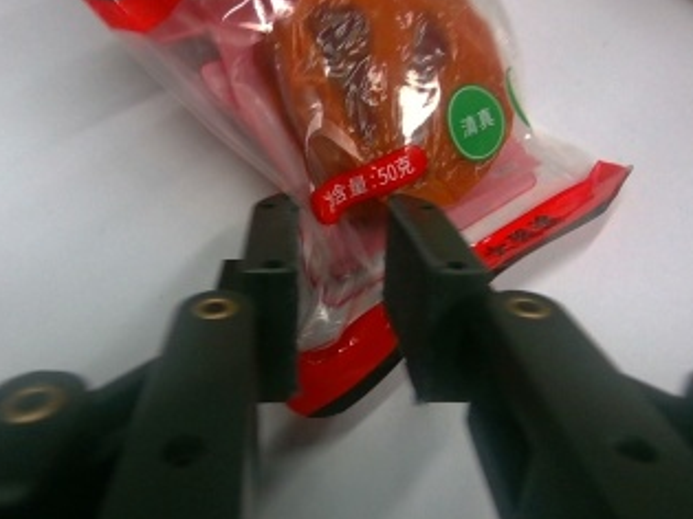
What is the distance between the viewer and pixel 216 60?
0.094 metres

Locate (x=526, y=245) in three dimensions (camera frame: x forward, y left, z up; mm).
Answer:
(102, -37, 3)

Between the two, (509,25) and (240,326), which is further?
(509,25)

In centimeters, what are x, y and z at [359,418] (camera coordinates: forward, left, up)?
(9.8, -0.3, -3.3)

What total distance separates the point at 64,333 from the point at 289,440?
50 mm

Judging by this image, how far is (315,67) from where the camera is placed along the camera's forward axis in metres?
0.092

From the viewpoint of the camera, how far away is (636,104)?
16.8cm

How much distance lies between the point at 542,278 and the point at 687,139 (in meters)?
0.087

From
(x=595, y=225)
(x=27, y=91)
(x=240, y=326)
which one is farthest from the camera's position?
(x=595, y=225)

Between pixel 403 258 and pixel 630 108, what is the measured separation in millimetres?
132

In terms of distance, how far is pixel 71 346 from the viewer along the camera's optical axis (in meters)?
0.091

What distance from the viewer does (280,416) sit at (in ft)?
0.311

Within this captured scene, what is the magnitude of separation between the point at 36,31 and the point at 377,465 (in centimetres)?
14.1

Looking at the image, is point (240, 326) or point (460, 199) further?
point (460, 199)

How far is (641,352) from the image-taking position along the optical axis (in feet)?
0.401

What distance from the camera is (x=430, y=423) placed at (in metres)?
0.101

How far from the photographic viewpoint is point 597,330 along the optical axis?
0.122 metres

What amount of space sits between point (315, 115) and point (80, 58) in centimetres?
7.8

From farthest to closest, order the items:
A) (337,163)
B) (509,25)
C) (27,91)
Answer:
(509,25)
(27,91)
(337,163)

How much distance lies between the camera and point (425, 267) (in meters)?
0.071

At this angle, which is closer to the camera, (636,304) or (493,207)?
(493,207)

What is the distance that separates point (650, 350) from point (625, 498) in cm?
9.6

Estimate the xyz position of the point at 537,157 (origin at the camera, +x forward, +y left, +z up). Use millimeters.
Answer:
(121, -47, 25)
